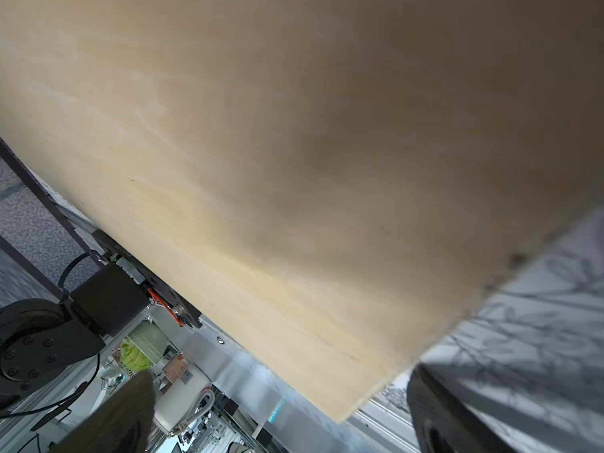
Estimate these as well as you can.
From where the picture was taken, the point at x=123, y=283 is about 10.5 inches away.
The Euclidean distance from the point at x=170, y=77 to the point at x=444, y=345 measures 3.9 inches.
distance from the point at x=188, y=319 to the point at x=568, y=224 is roughly 11.7 inches
Measured from the camera, the point at x=265, y=363 is 7.9 inches away.
Ranking the point at x=444, y=345 and the point at x=583, y=342 by depth, the farther comes out as the point at x=444, y=345.
